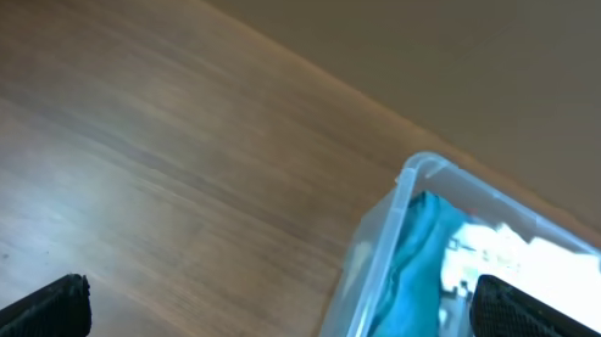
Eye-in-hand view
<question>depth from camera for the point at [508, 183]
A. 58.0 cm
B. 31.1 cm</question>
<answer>A</answer>
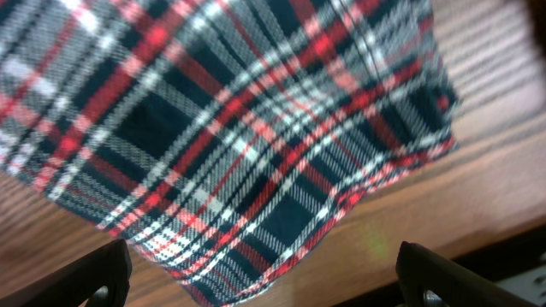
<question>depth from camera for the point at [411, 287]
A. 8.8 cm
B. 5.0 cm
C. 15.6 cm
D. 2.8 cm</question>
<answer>A</answer>
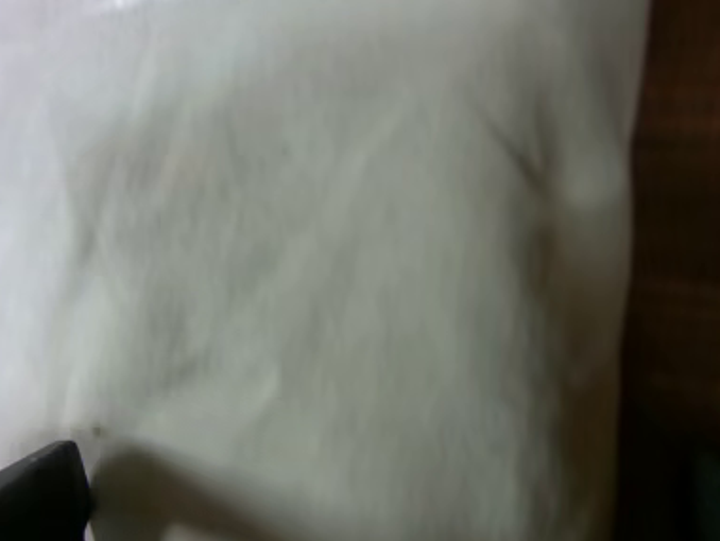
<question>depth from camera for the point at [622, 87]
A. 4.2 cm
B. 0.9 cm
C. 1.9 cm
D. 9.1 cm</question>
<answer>D</answer>
